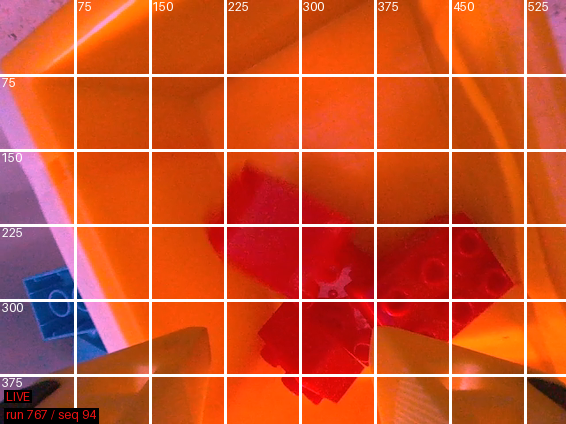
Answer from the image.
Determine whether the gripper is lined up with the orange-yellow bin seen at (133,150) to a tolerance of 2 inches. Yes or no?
No.

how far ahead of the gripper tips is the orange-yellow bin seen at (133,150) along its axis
Approx. 1.9 inches.

